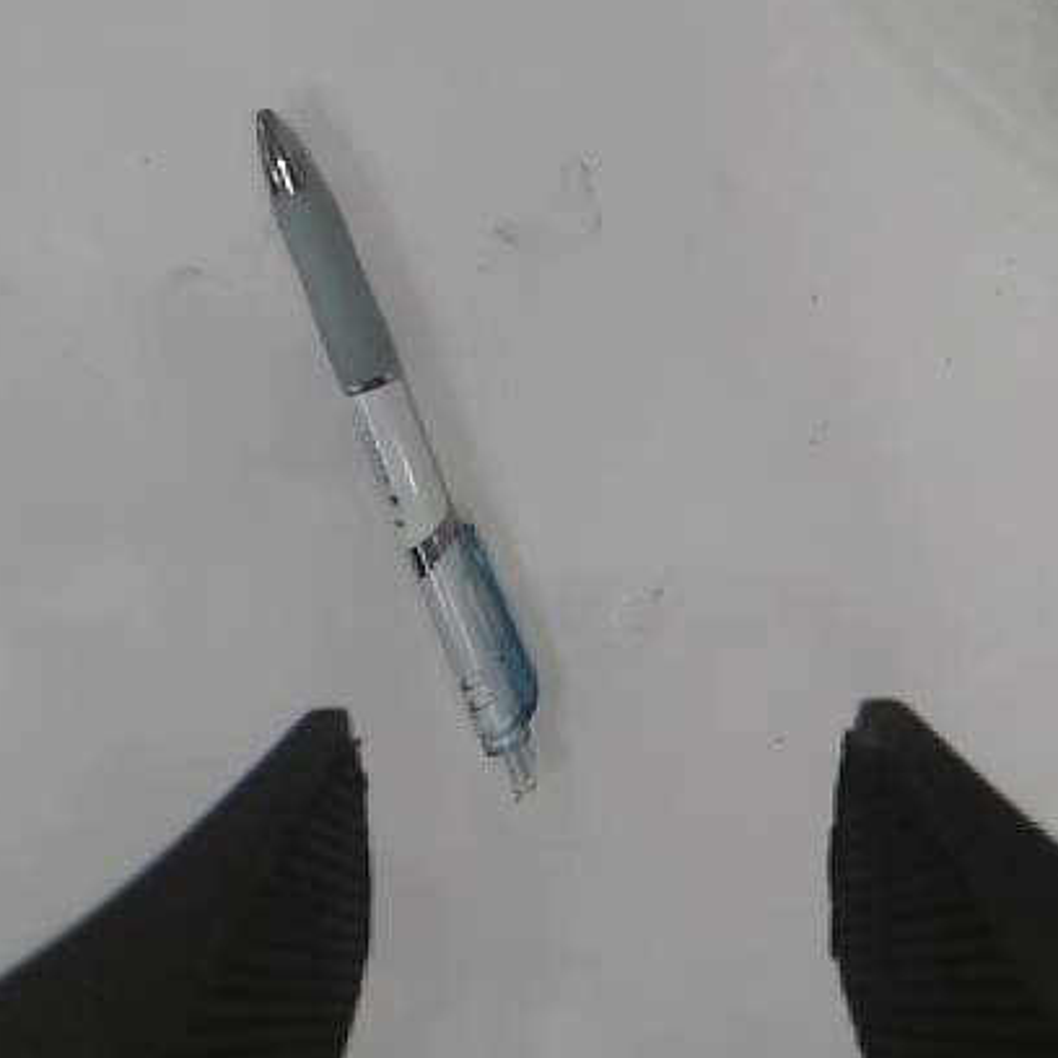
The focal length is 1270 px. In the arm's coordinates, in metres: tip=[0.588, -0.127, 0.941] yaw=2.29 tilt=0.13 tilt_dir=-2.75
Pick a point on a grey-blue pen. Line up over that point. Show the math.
Grey-blue pen: at (473, 615)
Where the gripper would land: (551, 381)
Offset right in the image: about -0.017 m
Offset up in the image: about -0.048 m
Image right, in the arm's axes = (cos(yaw), sin(yaw)) = (cos(2.29), sin(2.29)) = (-0.659, 0.752)
Image up, in the arm's axes = (-sin(yaw), cos(yaw)) = (-0.752, -0.659)
Move = offset right * image right + offset up * image up = -0.017 * (-0.659, 0.752) + (-0.048) * (-0.752, -0.659) = (0.047, 0.019) m
Target = tip + move = (0.588, -0.127) + (0.047, 0.019) = (0.635, -0.108) m
Distance to move = sqrt(0.047^2 + 0.019^2) = 0.051 m
Already lined up (within 0.02 m)? 0.051 >= 0.02, so no
